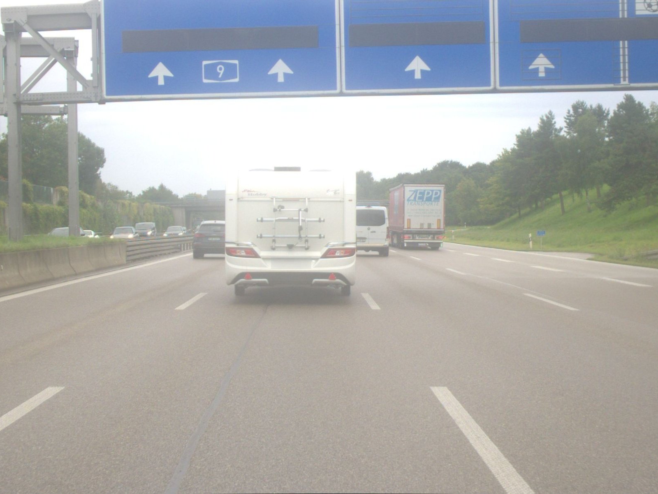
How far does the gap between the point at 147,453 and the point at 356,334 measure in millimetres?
9984

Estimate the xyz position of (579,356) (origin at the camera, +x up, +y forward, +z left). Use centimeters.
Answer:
(-126, 1632, -289)

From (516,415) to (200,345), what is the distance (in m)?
6.98

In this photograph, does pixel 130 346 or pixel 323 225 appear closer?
pixel 130 346

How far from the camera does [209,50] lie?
4108 cm

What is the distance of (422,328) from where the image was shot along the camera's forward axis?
2008 cm

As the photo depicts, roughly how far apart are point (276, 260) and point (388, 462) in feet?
52.5

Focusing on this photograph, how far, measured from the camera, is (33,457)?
915 centimetres

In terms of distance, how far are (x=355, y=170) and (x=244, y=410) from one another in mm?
14020

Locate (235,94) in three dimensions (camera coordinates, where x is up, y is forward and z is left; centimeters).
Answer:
(441, 4110, 274)

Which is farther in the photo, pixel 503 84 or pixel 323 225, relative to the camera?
pixel 503 84

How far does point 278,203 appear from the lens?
25.0 m

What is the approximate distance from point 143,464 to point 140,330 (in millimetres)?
10741

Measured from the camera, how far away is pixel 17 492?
7.94 metres

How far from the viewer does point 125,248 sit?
48.5m

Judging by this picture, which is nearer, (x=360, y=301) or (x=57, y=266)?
(x=360, y=301)

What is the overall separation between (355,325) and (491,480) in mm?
12562

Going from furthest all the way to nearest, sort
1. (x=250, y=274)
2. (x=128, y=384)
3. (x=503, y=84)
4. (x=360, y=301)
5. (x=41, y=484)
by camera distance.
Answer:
(x=503, y=84), (x=360, y=301), (x=250, y=274), (x=128, y=384), (x=41, y=484)

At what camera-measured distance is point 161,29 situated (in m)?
41.1

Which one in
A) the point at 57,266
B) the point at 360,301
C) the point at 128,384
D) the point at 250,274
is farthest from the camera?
the point at 57,266

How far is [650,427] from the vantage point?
10498mm

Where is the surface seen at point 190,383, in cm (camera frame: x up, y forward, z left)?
(-129, 1342, 132)

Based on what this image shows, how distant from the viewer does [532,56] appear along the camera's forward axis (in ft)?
133
